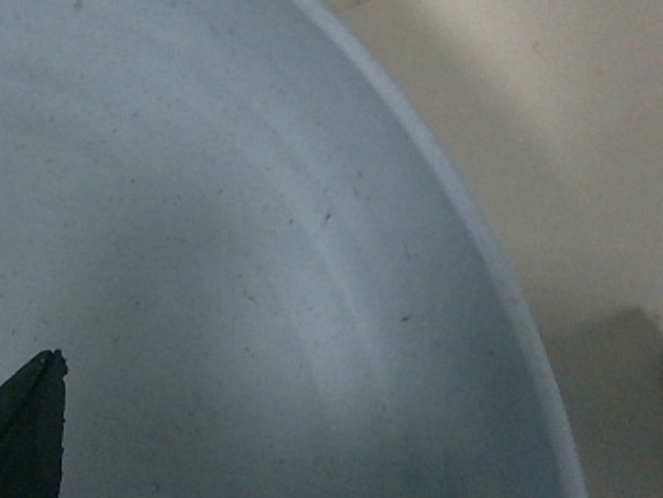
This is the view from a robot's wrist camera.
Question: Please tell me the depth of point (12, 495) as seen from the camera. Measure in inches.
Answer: The depth is 3.4 in.

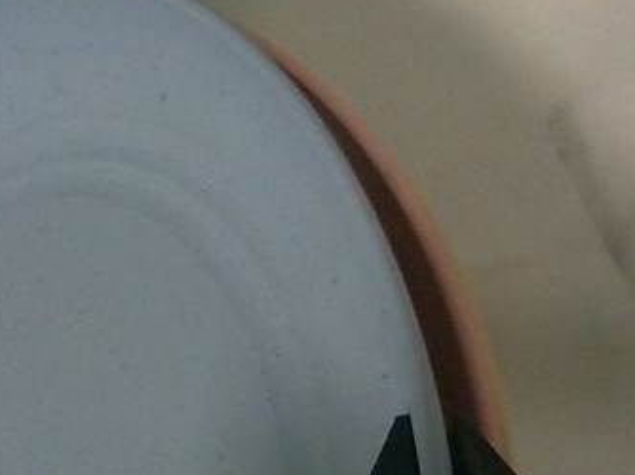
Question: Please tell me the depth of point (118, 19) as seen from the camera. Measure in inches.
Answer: The depth is 5.9 in.

